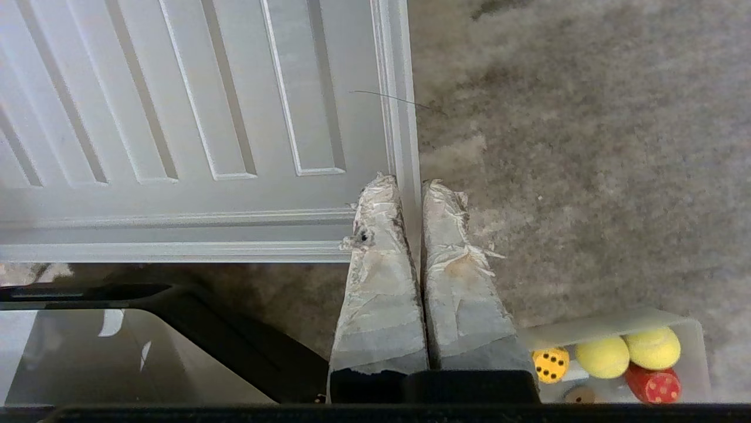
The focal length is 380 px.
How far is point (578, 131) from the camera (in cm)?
53.8
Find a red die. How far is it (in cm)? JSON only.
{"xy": [653, 383], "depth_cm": 51.7}
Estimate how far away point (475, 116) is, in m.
0.544
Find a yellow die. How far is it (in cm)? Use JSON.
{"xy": [550, 363], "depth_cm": 52.0}
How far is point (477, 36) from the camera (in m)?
0.532
